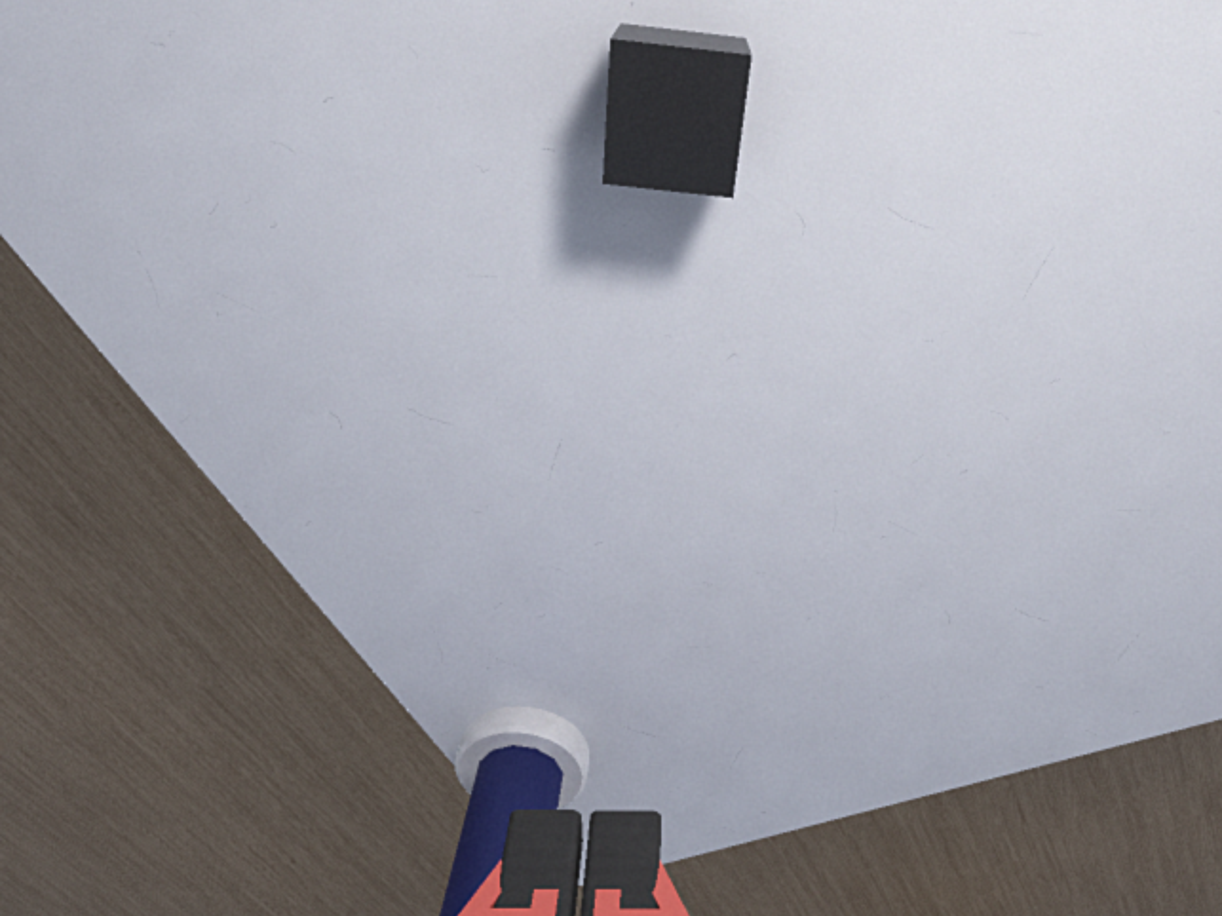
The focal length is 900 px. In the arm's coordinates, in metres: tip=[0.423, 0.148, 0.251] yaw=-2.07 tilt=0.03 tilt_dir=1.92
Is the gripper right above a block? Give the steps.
Block: at (675, 109)
Spot straight below the gripper: (667, 171)
Gap right in the picture ≈ 0.004 m
Gap up in the picture ≈ 0.036 m
Picture right, in the arm's axes = (cos(yaw), sin(yaw)) = (cos(-2.07), sin(-2.07)) = (-0.479, -0.878)
Picture up, in the arm's axes = (-sin(yaw), cos(yaw)) = (0.878, -0.479)
Move = gap right * picture right + gap up * picture up = 0.004 * (-0.479, -0.878) + 0.036 * (0.878, -0.479) = (0.030, -0.021) m
New position = tip + move = (0.423, 0.148) + (0.030, -0.021) = (0.453, 0.127) m
Distance to move = sqrt(0.030^2 + (-0.021)^2) = 0.037 m
Lined up (within 0.02 m)? 0.037 >= 0.02, so no
